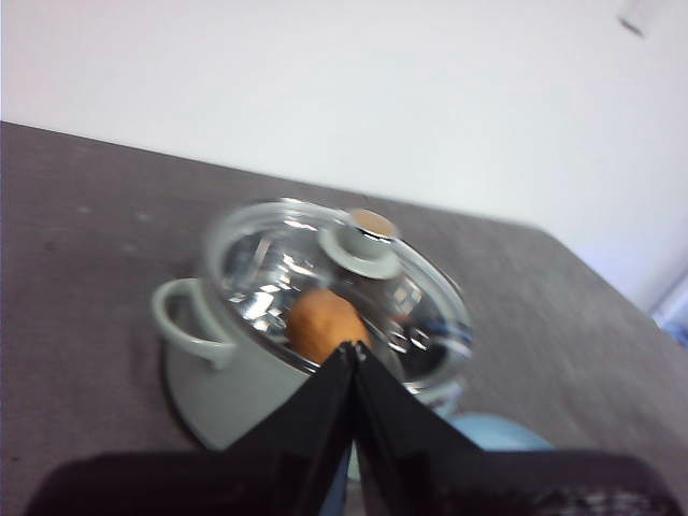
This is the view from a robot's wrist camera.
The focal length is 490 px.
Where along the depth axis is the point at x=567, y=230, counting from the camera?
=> 1282 mm
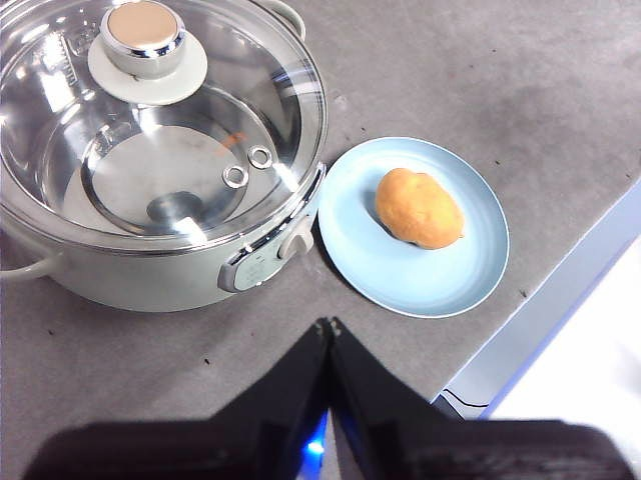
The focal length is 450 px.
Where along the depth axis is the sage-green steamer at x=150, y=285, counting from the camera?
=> 308 mm
